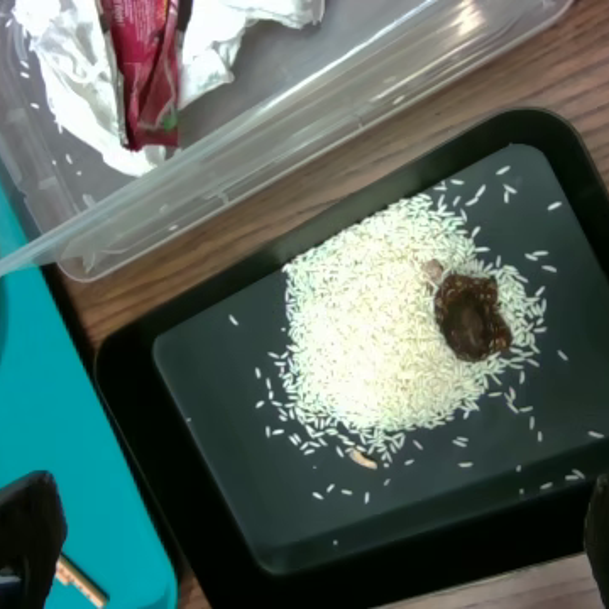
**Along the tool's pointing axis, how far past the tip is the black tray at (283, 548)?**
169 mm.

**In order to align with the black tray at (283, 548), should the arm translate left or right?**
Left.

